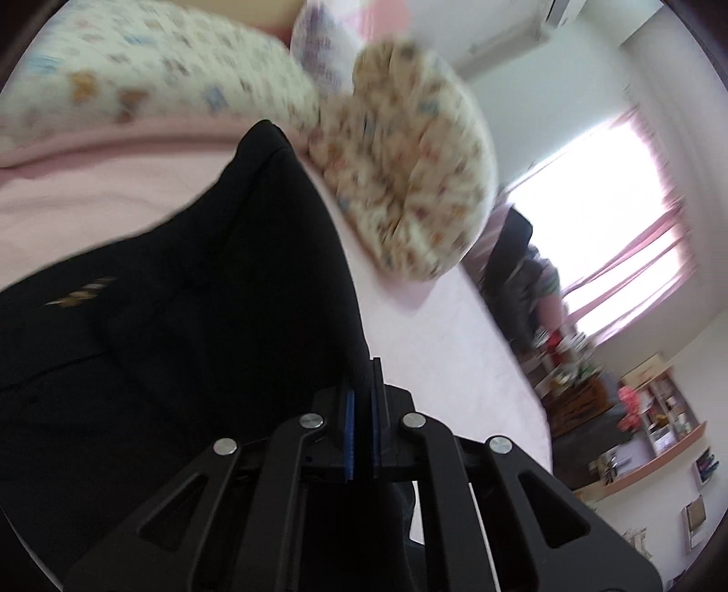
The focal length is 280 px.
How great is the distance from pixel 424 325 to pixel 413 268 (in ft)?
0.458

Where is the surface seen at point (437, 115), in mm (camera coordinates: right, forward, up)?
(134, 421, 333)

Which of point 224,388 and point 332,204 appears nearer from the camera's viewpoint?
point 224,388

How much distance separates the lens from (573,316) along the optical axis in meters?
2.030

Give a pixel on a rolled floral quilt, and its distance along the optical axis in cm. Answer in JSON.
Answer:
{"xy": [410, 173], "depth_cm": 50.1}

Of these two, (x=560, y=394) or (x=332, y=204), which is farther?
(x=560, y=394)

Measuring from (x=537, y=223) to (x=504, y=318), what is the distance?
1026mm

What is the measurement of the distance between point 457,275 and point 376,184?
629 millimetres

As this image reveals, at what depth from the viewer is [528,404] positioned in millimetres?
1017

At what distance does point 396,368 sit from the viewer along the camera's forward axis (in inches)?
16.96

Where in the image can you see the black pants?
[191,328]

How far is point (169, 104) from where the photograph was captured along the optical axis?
198 mm

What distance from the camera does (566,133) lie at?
5.061 feet

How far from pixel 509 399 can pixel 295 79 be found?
1.099m

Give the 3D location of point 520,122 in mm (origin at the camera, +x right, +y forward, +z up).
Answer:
(1277, 1686, 1433)

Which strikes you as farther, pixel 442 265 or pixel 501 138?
pixel 501 138

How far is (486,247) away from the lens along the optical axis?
2118mm

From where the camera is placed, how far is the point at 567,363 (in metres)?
1.791

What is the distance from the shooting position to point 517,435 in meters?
0.736

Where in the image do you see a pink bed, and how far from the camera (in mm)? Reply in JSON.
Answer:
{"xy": [437, 346], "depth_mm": 589}
